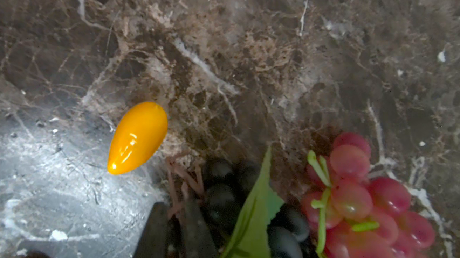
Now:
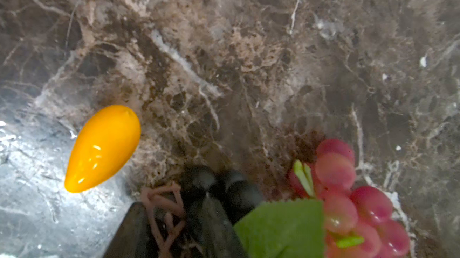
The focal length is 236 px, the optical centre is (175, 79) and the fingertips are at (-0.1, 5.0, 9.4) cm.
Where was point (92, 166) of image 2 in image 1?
[128, 153]
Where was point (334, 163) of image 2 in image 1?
[347, 153]
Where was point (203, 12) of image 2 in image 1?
[219, 20]
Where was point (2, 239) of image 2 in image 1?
[55, 217]
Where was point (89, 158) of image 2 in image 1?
[126, 146]
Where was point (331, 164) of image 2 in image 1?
[345, 155]
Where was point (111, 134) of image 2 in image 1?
[143, 127]
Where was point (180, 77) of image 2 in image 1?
[200, 78]
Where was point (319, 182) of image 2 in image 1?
[335, 173]
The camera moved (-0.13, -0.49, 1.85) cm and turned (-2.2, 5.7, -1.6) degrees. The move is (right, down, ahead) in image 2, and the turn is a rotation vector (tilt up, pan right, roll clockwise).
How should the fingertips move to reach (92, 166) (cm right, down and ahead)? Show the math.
In image 1: (128, 153)
Lens distortion: small
Without the rotation = (128, 153) rotated by (2.2, -5.7, 1.6) degrees = (102, 143)
Disparity in y = 143 − 166 = -23 px
Pixels from centre = 143 − 79 = 64 px
Depth = (focal length × move down − pixels from centre × move ahead) / disparity = (236 × (-0.49) − 64 × 1.85) / (-23) = (-115.64 − 118.4) / (-23) = -234.04 / (-23) = 10.2 cm
Right of the camera ≈ -3.6 cm
Down from the camera ≈ 3.5 cm
From the fingertips = (right, down, depth) − fingertips = (-3.6, 3.5, 10.2) − (-0.1, 5.0, 9.4) = (-3.5, -1.5, 0.8) cm
Between the fingers? maybe
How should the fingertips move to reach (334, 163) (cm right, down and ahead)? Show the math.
In image 1: (347, 153)
Lens distortion: small
Without the rotation = (347, 153) rotated by (2.2, -5.7, 1.6) degrees = (310, 143)
Disparity in x = 310 − 334 = -24 px
Pixels from centre = 310 − 175 = 135 px
Depth = (focal length × move right − pixels from centre × move ahead) / disparity = (236 × (-0.13) − 135 × 1.85) / (-24) = (-30.68 − 249.75) / (-24) = -280.43 / (-24) = 11.7 cm
Right of the camera ≈ 7.9 cm
Down from the camera ≈ 3.9 cm
From the fingertips = (right, down, depth) − fingertips = (7.9, 3.9, 11.7) − (-0.1, 5.0, 9.4) = (8.0, -1.1, 2.3) cm
Between the fingers? no
